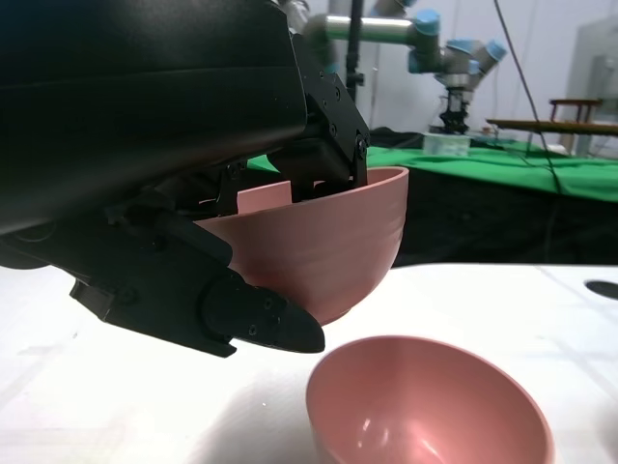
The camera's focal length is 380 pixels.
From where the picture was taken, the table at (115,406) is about 263 millimeters away.
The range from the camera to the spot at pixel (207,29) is 70 millimeters.
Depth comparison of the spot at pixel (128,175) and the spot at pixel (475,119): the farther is the spot at pixel (475,119).
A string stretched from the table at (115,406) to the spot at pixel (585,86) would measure 1775 millimeters.
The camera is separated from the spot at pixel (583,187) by 853 millimeters.
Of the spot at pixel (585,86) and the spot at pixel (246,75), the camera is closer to the spot at pixel (246,75).
